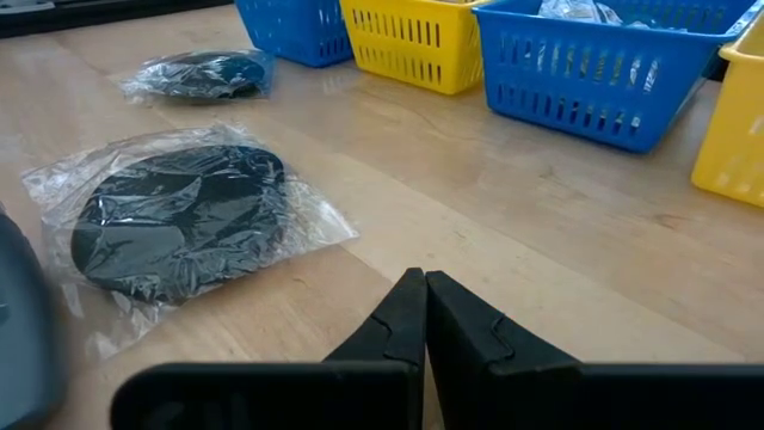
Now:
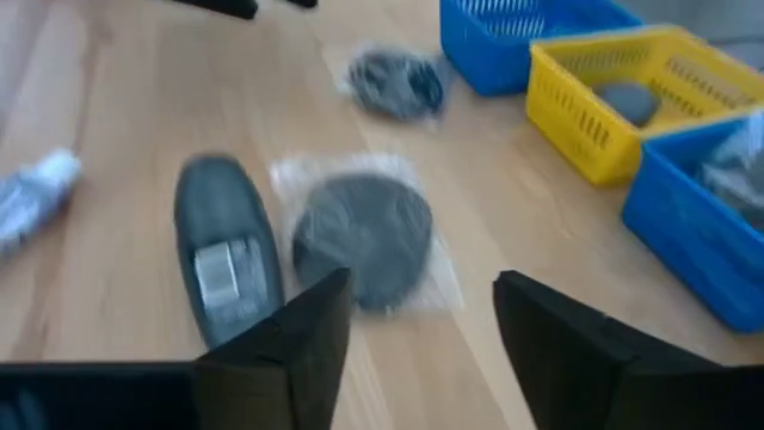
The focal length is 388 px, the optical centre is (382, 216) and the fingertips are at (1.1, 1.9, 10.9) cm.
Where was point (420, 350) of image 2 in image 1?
[307, 297]
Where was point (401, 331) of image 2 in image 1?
[275, 288]
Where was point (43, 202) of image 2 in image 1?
out of view
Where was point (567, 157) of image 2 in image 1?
[414, 84]
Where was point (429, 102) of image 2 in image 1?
[248, 80]
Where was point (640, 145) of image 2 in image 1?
[471, 12]
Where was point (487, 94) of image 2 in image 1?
[319, 66]
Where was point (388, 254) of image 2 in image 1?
[226, 211]
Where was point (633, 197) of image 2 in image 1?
[488, 75]
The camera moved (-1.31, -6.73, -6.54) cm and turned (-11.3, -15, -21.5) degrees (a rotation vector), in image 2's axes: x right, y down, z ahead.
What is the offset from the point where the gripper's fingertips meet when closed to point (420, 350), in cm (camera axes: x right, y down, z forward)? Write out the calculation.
Same point in image 1: (307, 297)
Lens distortion: small
Without the rotation = (307, 297) rotated by (11.3, 15, 21.5) degrees = (398, 207)
Parallax in y = 207 - 350 = -143 px
Pixels from centre = 207 - 216 = -9 px
Depth = (focal length * move down - pixels from centre * move ahead) / parallax = (388 * (-6.73) - (-9) * (-6.54)) / (-143) = (-2611.24 - 58.86) / (-143) = -2670.1 / (-143) = 18.7 cm
Right of the camera = (x - centre x) * depth / focal length = (420 - 382) * 18.7 / 388 = 1.8 cm
Down from the camera = (y - centre y) * depth / focal length = (350 - 216) * 18.7 / 388 = 6.5 cm
From the fingertips = (right, down, depth) - fingertips = (1.8, 6.5, 18.7) - (1.1, 1.9, 10.9) = (0.7, 4.6, 7.8) cm
Would closing now pinch that exact spot? no
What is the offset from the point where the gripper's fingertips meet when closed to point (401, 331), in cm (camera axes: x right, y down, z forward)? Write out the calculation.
Same point in image 1: (275, 288)
Lens distortion: small
Without the rotation = (275, 288) rotated by (11.3, 15, 21.5) degrees = (374, 187)
Parallax in y = 187 - 331 = -144 px
Pixels from centre = 187 - 216 = -29 px
Depth = (focal length * move down - pixels from centre * move ahead) / parallax = (388 * (-6.73) - (-29) * (-6.54)) / (-144) = (-2611.24 - 189.66) / (-144) = -2800.9 / (-144) = 19.5 cm
Right of the camera = (x - centre x) * depth / focal length = (401 - 382) * 19.5 / 388 = 1.0 cm
Down from the camera = (y - centre y) * depth / focal length = (331 - 216) * 19.5 / 388 = 5.8 cm
From the fingertips = (right, down, depth) - fingertips = (1.0, 5.8, 19.5) - (1.1, 1.9, 10.9) = (-0.1, 3.9, 8.6) cm
Would closing now pinch that exact spot? no
